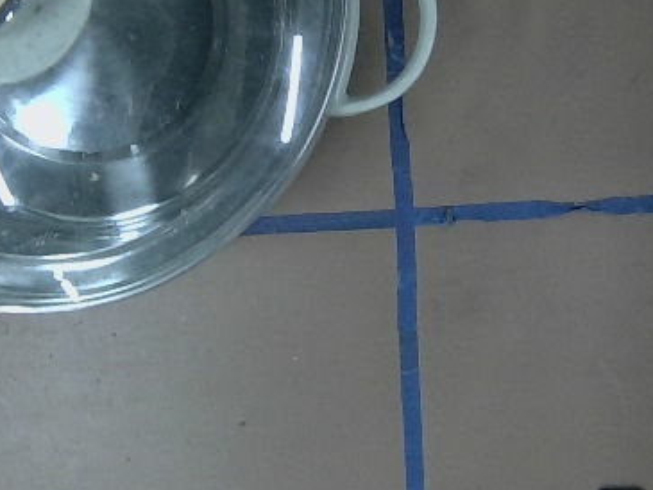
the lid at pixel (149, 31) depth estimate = 38.2 centimetres.
